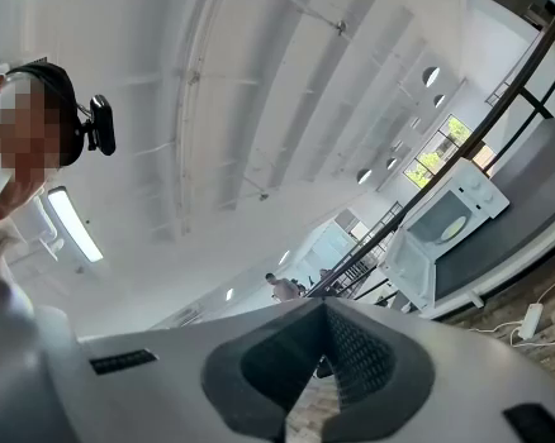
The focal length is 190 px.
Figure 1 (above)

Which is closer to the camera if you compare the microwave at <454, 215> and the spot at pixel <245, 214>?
the microwave at <454, 215>
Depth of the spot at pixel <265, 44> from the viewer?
7 feet
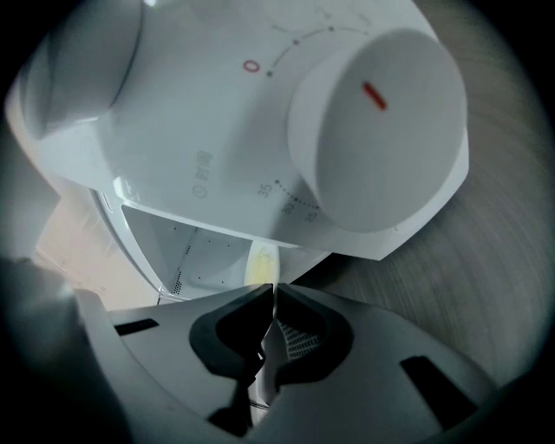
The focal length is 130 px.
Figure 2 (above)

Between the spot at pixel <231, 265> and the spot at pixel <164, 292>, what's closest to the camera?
the spot at pixel <164, 292>
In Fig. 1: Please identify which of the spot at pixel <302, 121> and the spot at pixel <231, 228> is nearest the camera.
the spot at pixel <302, 121>
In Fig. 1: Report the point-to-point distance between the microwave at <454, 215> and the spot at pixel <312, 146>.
15 feet
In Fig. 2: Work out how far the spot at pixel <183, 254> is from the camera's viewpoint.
1 foot
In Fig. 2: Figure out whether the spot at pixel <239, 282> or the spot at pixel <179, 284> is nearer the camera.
the spot at pixel <179, 284>
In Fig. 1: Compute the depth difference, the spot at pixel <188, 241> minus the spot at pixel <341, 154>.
-5 feet
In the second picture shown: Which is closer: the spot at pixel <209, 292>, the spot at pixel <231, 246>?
the spot at pixel <209, 292>
